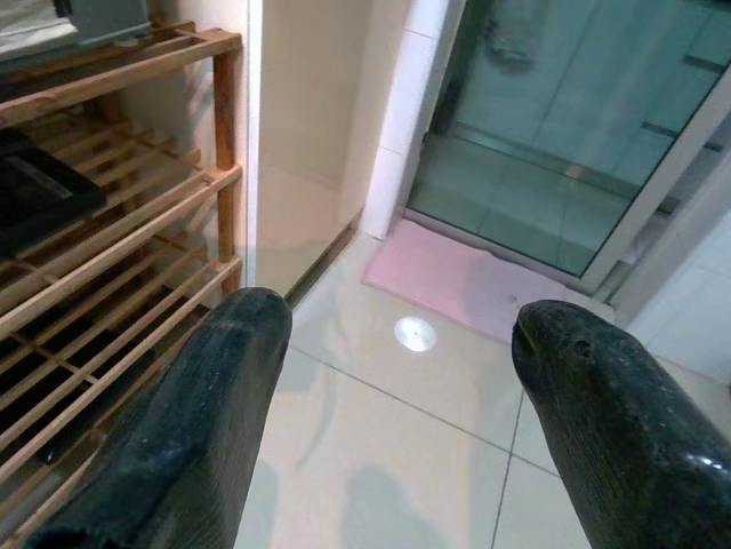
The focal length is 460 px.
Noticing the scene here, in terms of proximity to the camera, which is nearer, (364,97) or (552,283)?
(364,97)

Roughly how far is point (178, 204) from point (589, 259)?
1067mm

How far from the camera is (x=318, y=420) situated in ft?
2.899

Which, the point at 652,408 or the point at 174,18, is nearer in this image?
the point at 652,408

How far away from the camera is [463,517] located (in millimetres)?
804

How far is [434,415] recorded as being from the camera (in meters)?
0.920

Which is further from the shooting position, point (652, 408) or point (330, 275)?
point (330, 275)

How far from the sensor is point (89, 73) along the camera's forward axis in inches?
16.30

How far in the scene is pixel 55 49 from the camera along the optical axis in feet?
1.218

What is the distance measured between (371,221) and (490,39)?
0.526 metres

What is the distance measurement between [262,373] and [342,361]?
2.995ft

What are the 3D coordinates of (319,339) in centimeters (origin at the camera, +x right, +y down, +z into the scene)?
(-10.3, 14.5, 100.8)

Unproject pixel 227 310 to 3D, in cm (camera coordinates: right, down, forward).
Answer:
(-2.5, 0.7, 8.2)

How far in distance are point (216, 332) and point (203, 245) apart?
0.737 m

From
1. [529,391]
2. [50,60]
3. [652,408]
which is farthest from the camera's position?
[50,60]

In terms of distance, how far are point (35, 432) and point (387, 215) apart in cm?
88.7

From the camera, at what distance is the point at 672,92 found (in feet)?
3.094

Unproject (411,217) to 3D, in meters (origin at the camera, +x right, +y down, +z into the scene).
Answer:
(0.136, -0.164, 1.359)

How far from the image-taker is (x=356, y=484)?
81.5 cm

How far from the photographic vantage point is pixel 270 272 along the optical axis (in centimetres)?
86.4

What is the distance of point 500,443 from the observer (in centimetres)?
90.1

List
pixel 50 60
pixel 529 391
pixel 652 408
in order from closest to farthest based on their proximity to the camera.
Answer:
pixel 652 408, pixel 529 391, pixel 50 60

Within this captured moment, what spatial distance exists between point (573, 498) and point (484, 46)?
3.819 feet
